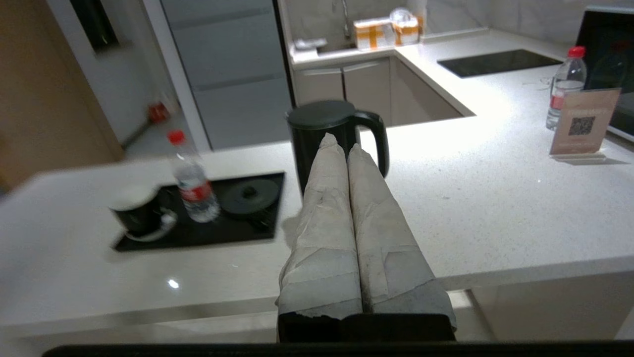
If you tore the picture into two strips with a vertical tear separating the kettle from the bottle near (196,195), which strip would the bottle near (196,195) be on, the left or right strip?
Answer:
left
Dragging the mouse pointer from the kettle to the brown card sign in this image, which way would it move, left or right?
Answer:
right
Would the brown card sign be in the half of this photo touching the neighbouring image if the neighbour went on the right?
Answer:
yes
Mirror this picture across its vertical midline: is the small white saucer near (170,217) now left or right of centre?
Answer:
right
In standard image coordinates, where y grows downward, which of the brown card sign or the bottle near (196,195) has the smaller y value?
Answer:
the brown card sign
